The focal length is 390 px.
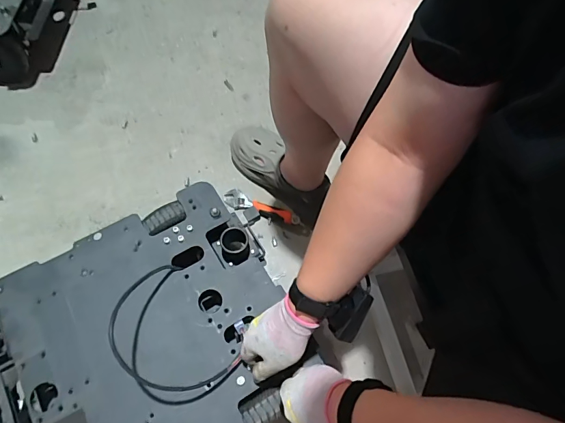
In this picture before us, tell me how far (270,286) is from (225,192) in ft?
1.069

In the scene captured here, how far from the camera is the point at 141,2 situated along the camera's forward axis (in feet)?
3.623

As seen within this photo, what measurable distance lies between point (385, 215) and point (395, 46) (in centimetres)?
17.8

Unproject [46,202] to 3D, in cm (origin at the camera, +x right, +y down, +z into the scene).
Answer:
(-54.5, -2.0, 86.6)

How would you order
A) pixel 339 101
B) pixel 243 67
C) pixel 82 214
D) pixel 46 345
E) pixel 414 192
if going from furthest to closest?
pixel 243 67
pixel 82 214
pixel 46 345
pixel 339 101
pixel 414 192

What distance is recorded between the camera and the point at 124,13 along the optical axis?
1090 millimetres

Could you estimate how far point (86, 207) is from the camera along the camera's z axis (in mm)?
879

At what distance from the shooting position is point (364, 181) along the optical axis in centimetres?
41.2

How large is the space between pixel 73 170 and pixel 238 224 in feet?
1.478

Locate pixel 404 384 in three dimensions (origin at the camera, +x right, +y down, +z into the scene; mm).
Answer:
(237, 338, 763)

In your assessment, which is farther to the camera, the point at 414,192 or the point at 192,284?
the point at 192,284

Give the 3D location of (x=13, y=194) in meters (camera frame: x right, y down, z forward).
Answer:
(-0.614, -0.038, 0.854)

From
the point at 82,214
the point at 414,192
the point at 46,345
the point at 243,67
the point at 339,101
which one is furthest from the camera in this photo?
the point at 243,67

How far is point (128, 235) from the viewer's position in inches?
26.53

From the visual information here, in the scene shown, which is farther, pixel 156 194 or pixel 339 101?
pixel 156 194

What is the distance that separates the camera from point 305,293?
468 millimetres

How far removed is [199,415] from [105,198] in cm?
55.6

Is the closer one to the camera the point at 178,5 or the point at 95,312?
the point at 95,312

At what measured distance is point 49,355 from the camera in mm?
577

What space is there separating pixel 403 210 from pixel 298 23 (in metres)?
0.237

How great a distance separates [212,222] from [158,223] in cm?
9.8

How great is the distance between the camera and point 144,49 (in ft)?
3.566

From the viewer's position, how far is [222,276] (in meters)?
0.646
